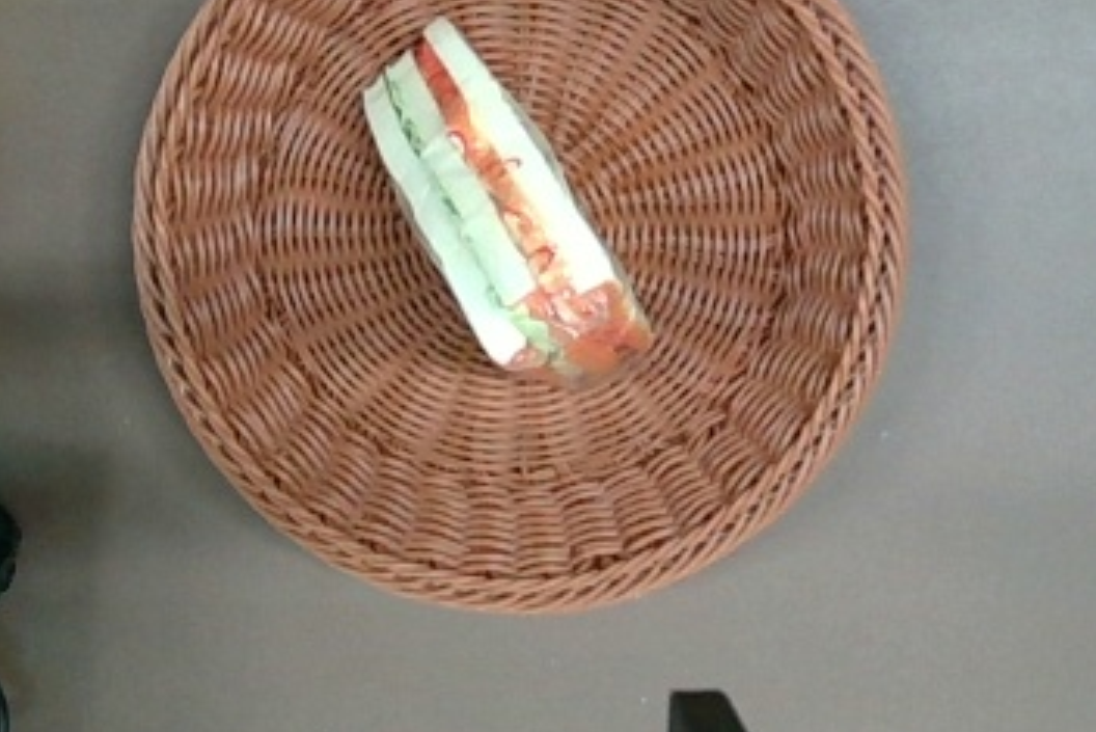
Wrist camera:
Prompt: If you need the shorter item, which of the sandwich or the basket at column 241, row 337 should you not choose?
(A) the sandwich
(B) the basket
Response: B

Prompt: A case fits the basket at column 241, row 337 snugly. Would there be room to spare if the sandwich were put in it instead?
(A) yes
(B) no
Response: A

